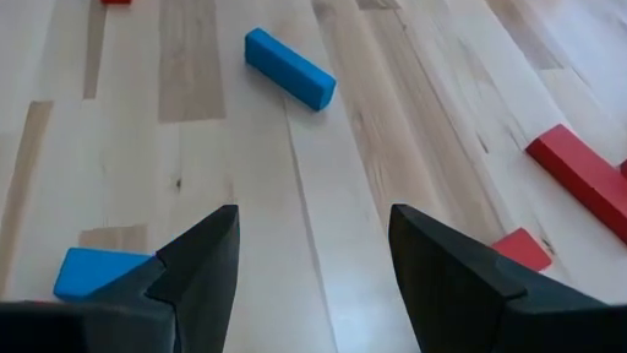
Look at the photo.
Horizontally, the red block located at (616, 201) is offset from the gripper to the right.
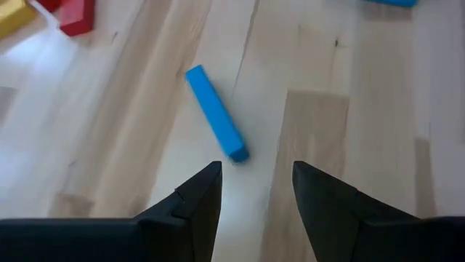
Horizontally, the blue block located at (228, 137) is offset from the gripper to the left.
